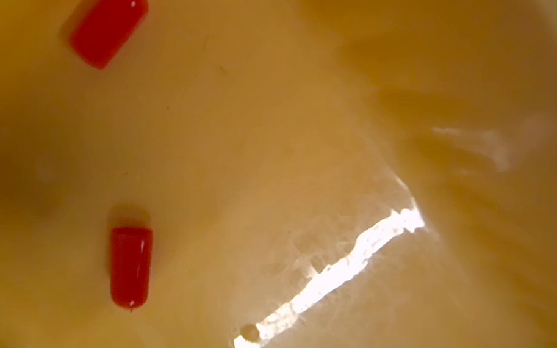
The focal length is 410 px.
what is distance between the surface at (525, 302) and the surface at (56, 247)
Answer: 14.9 centimetres
Can you see whether the surface at (114, 254) or the surface at (525, 302) is farther from the camera?
Answer: the surface at (525, 302)
Need depth of the surface at (71, 54) from the camera.
Answer: 10.6 centimetres
